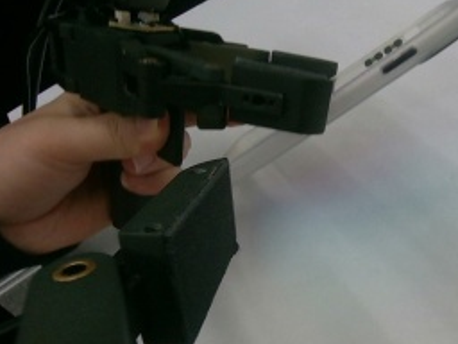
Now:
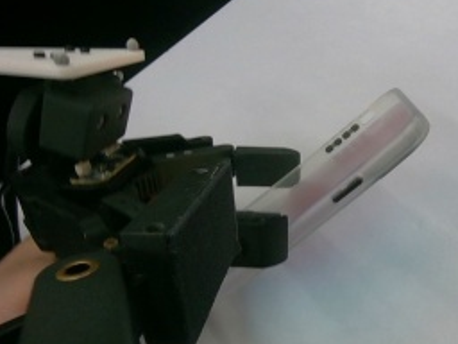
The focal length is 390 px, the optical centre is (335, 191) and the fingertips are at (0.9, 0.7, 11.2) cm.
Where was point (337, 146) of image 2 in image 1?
[376, 60]
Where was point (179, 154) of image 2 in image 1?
[216, 45]
